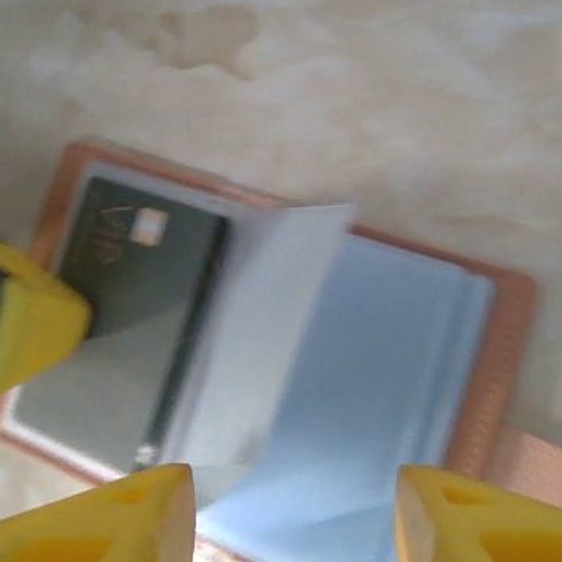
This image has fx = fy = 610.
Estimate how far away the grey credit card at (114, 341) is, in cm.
19.1
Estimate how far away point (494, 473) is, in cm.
16.3
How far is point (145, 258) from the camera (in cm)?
19.3
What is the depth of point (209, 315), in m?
0.184
